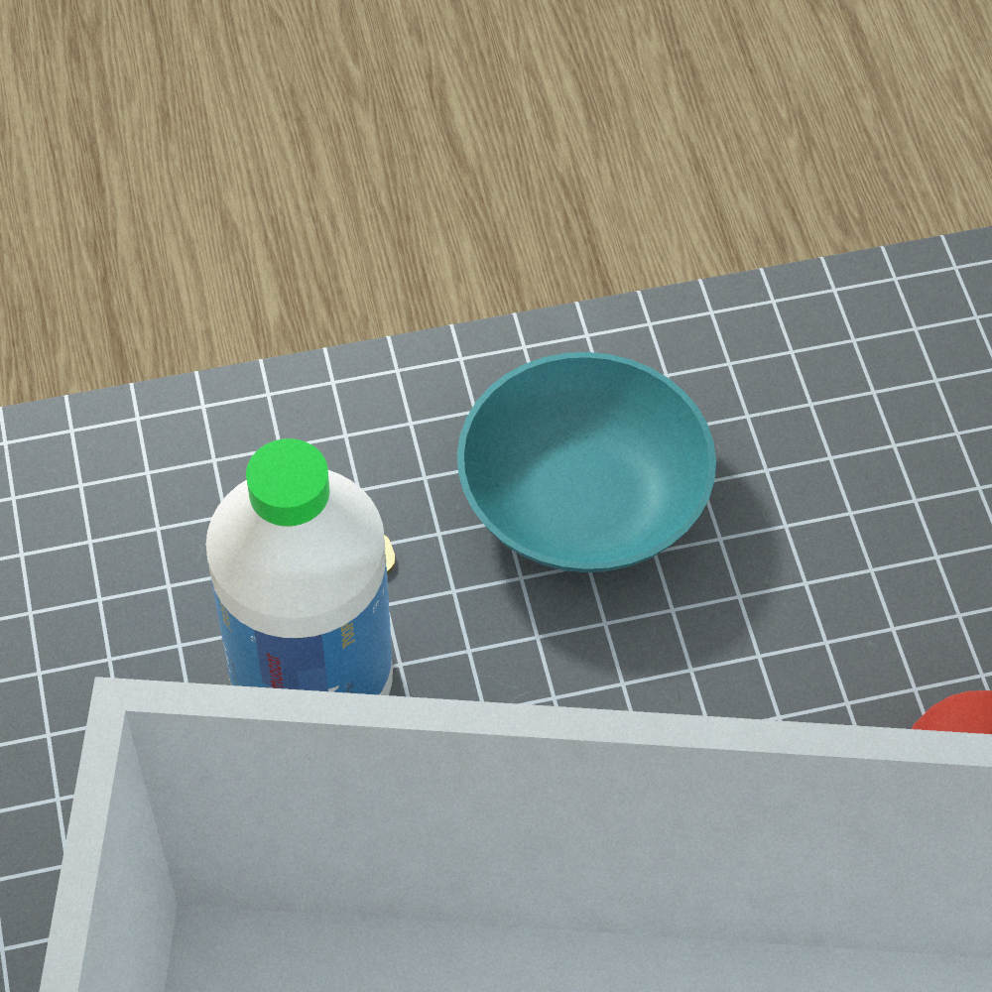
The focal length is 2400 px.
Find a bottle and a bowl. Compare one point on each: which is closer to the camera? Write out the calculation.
Bottle: pixel (301, 577), depth ≈ 89.2 cm
Bowl: pixel (586, 461), depth ≈ 106.2 cm
Compare the depths: 89.2 < 106.2
Closer to the camera: bottle
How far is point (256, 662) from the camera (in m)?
0.937
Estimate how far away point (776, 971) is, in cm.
93.7
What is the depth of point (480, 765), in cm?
82.6
